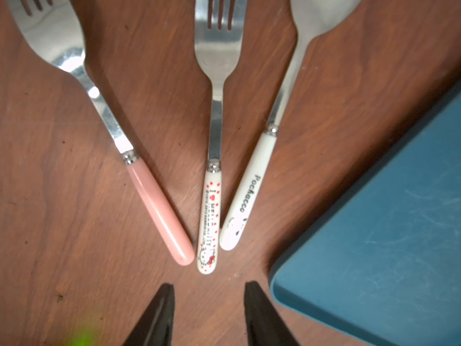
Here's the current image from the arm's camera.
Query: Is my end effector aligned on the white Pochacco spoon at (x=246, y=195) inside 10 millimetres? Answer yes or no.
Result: No.
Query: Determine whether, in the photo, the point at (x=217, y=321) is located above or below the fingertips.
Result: Below.
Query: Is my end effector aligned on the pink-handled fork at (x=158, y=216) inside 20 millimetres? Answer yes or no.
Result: No.
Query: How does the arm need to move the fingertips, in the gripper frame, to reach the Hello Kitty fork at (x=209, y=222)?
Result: 2 millimetres to the left, then 6 millimetres up, then 36 millimetres forward.
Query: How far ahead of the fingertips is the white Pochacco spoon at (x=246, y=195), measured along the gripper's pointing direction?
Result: 37 millimetres.
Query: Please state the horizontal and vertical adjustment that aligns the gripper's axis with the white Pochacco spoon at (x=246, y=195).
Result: 21 millimetres to the right, then 24 millimetres up.
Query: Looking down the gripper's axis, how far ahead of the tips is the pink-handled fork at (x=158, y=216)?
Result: 33 millimetres.
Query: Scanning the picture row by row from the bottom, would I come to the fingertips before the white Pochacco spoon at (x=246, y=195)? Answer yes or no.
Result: Yes.
